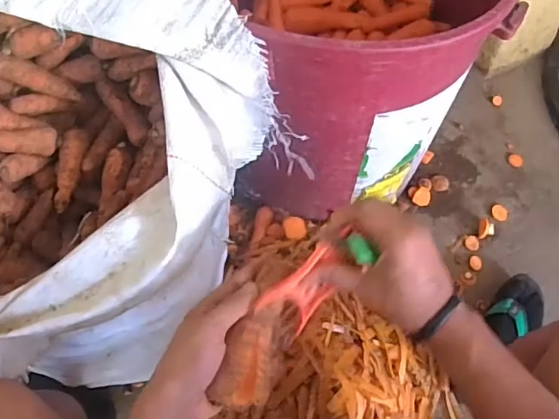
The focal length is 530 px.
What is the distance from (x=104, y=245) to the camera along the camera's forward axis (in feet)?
1.66

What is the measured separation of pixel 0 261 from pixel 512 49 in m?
1.08

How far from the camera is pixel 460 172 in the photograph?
1043 millimetres

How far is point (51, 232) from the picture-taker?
64.8 cm

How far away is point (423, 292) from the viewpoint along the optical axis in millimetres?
409

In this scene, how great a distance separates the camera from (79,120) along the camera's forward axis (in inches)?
27.09

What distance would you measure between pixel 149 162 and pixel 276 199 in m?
0.32

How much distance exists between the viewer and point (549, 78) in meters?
1.11

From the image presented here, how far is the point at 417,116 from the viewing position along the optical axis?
2.113 feet

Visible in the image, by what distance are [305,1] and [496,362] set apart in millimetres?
685

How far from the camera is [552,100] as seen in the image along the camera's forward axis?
1104 millimetres

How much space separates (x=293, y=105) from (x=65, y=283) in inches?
12.59

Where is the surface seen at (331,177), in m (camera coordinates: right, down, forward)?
(0.076, -0.047, 0.781)

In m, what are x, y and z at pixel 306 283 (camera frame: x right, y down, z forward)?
(0.024, 0.064, 0.460)

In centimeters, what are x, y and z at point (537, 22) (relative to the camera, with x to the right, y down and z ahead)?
(57.8, -43.9, 104.6)

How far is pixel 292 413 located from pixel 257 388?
0.27 metres

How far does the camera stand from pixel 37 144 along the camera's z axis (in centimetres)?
59.8
